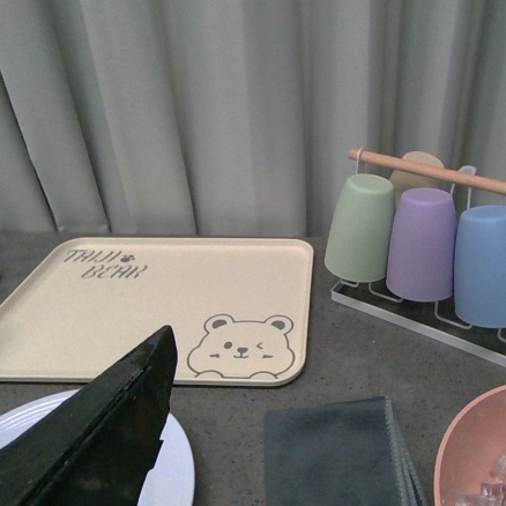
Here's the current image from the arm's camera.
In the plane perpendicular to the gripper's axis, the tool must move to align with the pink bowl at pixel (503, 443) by 13.1 centimetres right and 24.2 centimetres down.
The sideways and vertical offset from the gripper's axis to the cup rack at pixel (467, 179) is 14.8 centimetres right and 12.5 centimetres down.
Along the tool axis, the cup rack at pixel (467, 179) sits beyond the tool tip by 37.7 centimetres.
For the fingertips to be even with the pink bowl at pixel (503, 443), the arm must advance 14.6 centimetres.
